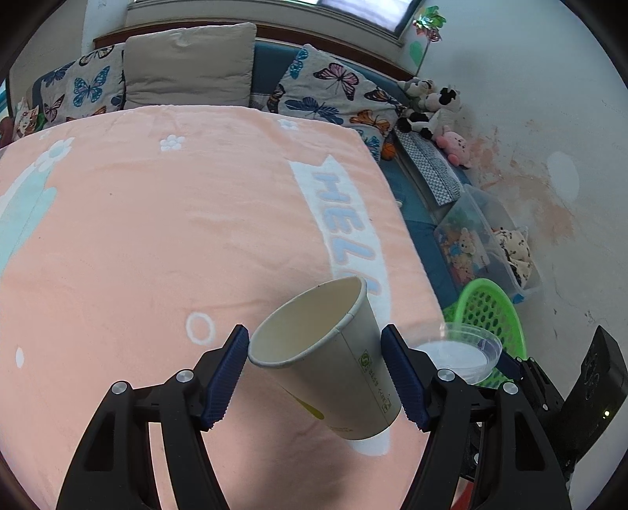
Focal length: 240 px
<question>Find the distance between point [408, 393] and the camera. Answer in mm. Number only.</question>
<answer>78</answer>
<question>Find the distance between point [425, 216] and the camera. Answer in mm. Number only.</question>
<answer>926</answer>
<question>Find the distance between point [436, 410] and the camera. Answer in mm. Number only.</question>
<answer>60</answer>
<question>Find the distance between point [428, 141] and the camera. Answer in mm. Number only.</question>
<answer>962</answer>
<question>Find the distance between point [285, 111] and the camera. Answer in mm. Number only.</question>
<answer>869</answer>
